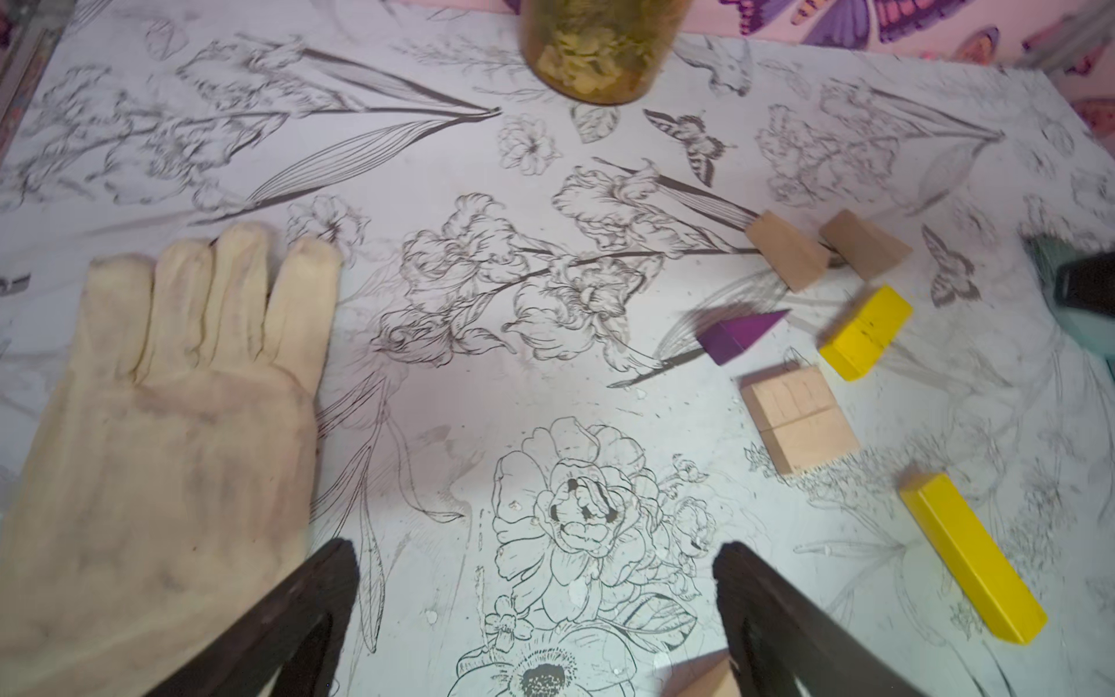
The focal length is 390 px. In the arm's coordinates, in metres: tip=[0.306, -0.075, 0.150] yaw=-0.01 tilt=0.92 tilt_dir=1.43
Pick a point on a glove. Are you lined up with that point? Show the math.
Glove: pixel (157, 422)
Where the gripper would land, going straight down: (499, 549)
Gap right in the image ≈ -0.185 m
Gap up in the image ≈ 0.058 m
Image right, in the arm's axes = (cos(yaw), sin(yaw)) = (cos(-0.01), sin(-0.01)) = (1.000, -0.010)
Image up, in the arm's axes = (-sin(yaw), cos(yaw)) = (0.010, 1.000)
Move = gap right × image right + gap up × image up = -0.185 × (1.000, -0.010) + 0.058 × (0.010, 1.000) = (-0.184, 0.060) m
Goal = tip + move = (0.306, -0.075) + (-0.184, 0.060) = (0.122, -0.015) m
Length of the move = √((-0.184)² + 0.060²) = 0.194 m
Lined up (within 0.02 m)? 0.194 ≥ 0.02, so no
